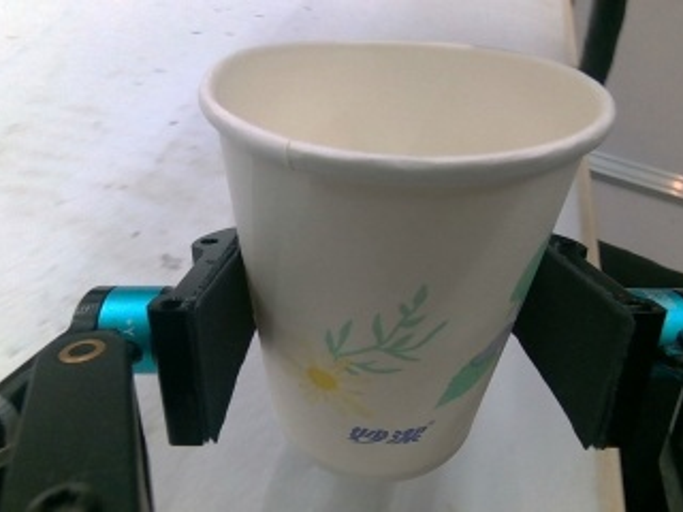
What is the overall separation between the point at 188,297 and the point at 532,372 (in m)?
0.136

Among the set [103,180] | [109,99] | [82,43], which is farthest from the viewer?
[82,43]

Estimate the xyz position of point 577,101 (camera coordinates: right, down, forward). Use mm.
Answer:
(39, -26, 77)

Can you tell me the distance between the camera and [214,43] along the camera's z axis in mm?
268

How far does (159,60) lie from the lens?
0.254 metres

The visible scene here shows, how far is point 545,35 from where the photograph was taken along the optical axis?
308 millimetres

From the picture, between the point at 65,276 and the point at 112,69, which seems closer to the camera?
the point at 65,276

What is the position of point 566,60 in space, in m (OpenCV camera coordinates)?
(0.143, -0.124, 0.291)

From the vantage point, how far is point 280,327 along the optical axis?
8.1 cm

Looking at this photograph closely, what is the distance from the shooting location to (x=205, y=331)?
2.99 inches

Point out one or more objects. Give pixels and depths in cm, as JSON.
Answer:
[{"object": "cup", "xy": [391, 265], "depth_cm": 6.4}]

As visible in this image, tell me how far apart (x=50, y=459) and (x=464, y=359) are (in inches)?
2.35

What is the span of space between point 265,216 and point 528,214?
37 millimetres

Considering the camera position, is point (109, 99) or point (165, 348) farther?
point (109, 99)

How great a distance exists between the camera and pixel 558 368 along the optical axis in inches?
3.38

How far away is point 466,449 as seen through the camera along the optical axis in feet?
0.491

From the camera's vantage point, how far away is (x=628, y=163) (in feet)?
3.652
